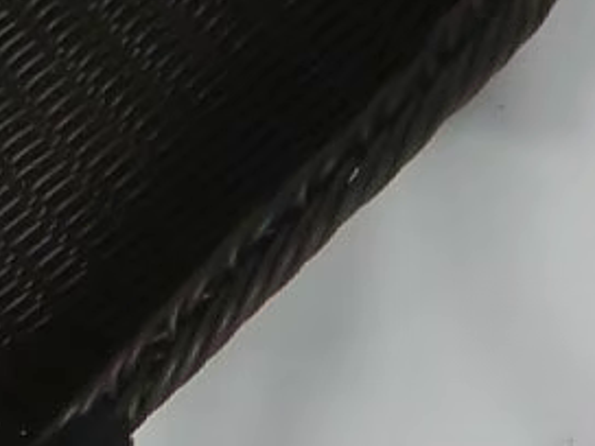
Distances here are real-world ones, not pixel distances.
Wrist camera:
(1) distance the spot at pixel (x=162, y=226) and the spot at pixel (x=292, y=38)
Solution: The direct distance between the spot at pixel (x=162, y=226) and the spot at pixel (x=292, y=38) works out to 2.8 in.
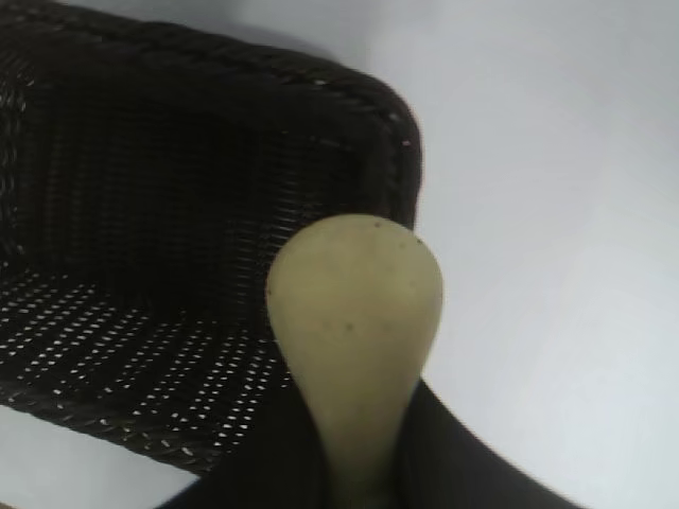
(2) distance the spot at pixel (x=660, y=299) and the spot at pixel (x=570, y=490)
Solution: The direct distance between the spot at pixel (x=660, y=299) and the spot at pixel (x=570, y=490) works out to 4.4 in.
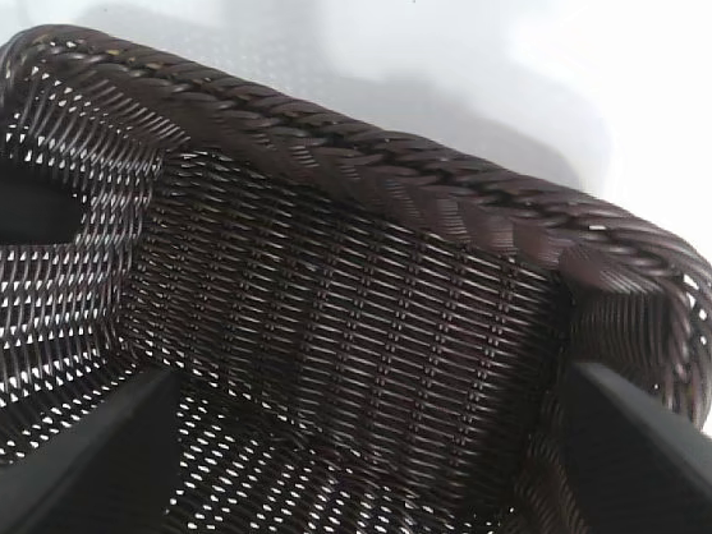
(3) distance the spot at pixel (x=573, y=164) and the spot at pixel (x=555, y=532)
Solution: The direct distance between the spot at pixel (x=573, y=164) and the spot at pixel (x=555, y=532) works out to 6.5 in.
